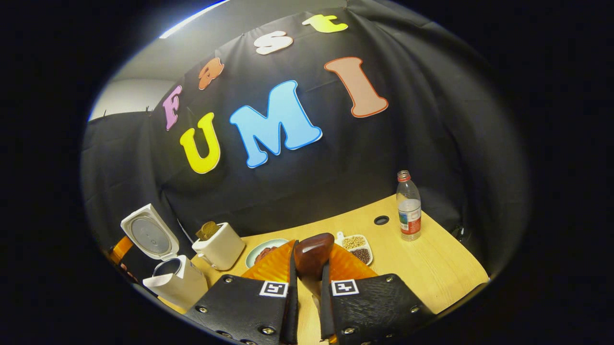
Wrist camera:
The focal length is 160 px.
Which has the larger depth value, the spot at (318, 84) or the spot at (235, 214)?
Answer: the spot at (235, 214)
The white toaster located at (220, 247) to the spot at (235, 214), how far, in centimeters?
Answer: 24.2 centimeters
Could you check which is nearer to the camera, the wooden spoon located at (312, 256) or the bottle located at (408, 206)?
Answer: the wooden spoon
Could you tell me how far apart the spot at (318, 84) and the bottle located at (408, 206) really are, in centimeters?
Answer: 52.8 centimeters
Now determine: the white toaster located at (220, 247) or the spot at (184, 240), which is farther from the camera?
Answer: the spot at (184, 240)
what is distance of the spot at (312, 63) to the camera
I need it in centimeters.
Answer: 44.9 centimeters
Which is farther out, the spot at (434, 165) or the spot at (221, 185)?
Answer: the spot at (221, 185)
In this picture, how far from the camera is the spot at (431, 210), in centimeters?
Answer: 50.7 centimeters
